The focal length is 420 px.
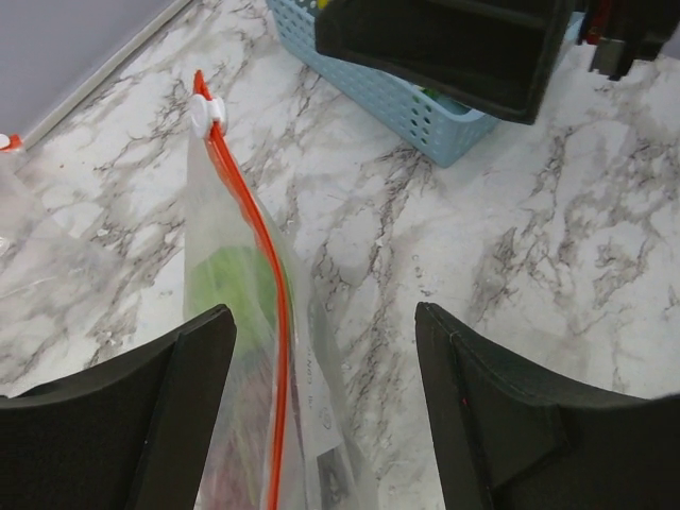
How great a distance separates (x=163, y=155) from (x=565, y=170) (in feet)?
1.403

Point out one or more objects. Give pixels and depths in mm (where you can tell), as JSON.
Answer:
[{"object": "white slider", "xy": [204, 111]}, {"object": "bench", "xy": [553, 244], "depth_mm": 390}, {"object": "fake food", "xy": [228, 278]}]

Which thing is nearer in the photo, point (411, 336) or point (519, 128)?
point (411, 336)

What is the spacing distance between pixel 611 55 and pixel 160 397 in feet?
0.465

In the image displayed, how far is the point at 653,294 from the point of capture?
36.6cm

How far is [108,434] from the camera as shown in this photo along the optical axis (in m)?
0.068

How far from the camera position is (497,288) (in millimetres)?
376

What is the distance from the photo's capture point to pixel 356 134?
1.486 feet

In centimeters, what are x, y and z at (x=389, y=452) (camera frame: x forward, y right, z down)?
(32.9, 3.6, 15.2)

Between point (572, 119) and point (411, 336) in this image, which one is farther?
point (572, 119)

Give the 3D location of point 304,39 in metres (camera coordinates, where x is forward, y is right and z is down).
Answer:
(0.455, -0.043, -0.243)

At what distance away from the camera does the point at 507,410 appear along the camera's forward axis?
68 mm

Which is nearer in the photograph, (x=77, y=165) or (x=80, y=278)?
(x=80, y=278)

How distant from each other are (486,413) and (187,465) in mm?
72

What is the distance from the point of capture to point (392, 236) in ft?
1.320

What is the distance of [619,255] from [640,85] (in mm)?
218

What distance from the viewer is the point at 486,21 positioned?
0.107 m

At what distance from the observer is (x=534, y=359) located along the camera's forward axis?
35.0 cm
